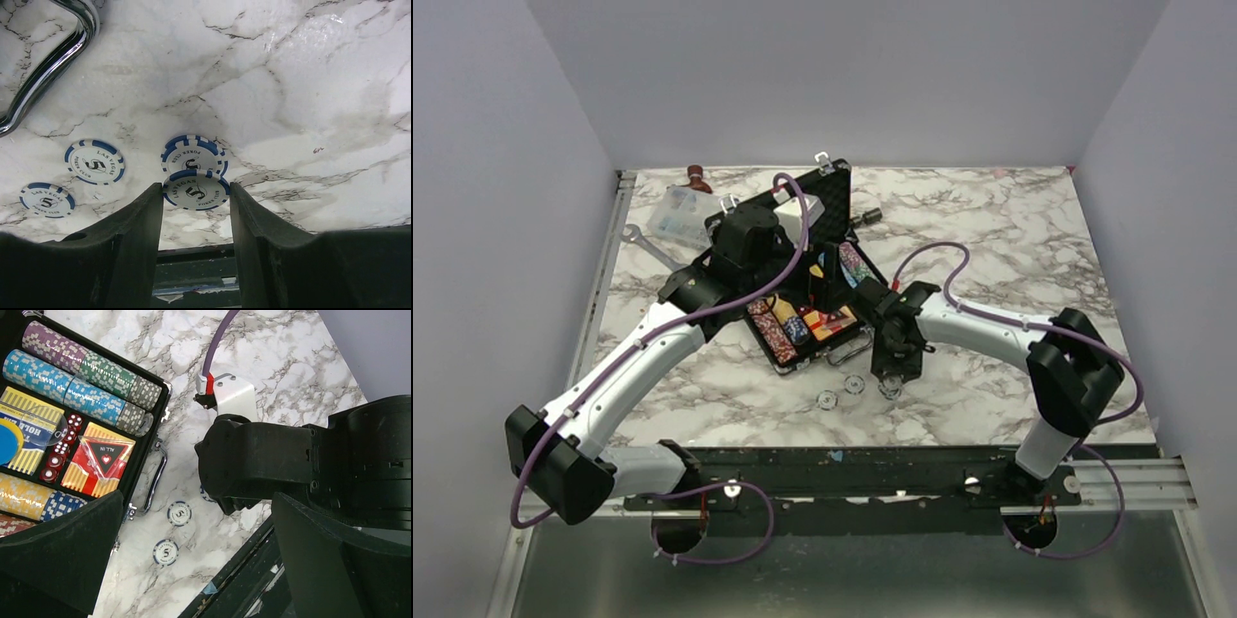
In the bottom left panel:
Check whether the white bracket at (x=235, y=394) sits less than 7.6 cm away from the jaw tips. Return a boolean.
Answer: False
What forward distance along the tool axis separates the fingertips from the card box at (x=33, y=425) in centimeters? No need to be exact. Digits only.
Answer: 15
Is it a move to the right to line the TCP up with the card box at (x=33, y=425)? Return a boolean.
Answer: False
